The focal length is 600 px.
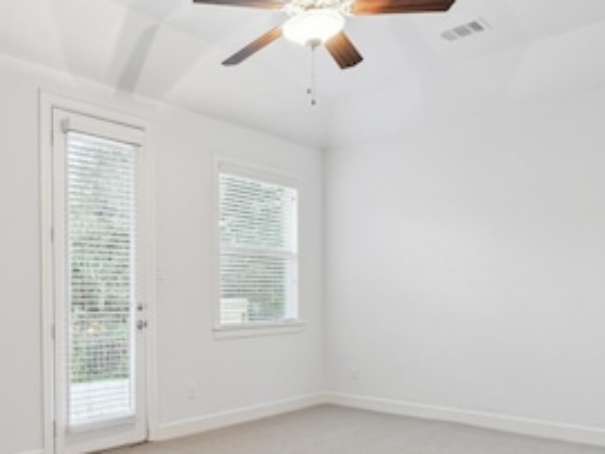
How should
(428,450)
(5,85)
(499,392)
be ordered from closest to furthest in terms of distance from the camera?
(5,85) < (428,450) < (499,392)

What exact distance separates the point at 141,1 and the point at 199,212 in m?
1.83

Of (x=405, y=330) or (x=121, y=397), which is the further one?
(x=405, y=330)

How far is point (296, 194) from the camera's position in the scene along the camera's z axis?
6289 millimetres

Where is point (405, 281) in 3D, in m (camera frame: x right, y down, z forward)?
(0.92, 0.55, 6.03)

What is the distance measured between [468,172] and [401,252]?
2.98 ft

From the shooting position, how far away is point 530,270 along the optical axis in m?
5.41

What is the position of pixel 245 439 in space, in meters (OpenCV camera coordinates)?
(-0.45, 1.68, 4.59)

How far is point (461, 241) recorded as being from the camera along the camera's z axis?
576 cm

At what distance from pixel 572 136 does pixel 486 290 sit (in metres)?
1.35

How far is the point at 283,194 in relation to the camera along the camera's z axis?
6.16 meters

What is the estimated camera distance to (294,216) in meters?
6.24

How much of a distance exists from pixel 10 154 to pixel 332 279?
370cm

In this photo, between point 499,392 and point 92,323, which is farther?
point 499,392

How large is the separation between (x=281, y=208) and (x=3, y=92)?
10.0ft

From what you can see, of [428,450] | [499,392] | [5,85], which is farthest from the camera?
[499,392]

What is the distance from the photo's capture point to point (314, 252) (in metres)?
6.46

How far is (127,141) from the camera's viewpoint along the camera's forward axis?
4445 mm

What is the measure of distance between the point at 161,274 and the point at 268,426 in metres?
1.65

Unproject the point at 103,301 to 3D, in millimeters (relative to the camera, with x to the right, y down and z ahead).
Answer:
(-1439, 536, 4124)

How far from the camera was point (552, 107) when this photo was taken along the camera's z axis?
5.45m

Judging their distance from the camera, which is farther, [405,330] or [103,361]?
[405,330]

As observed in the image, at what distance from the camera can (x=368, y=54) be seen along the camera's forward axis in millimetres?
4982
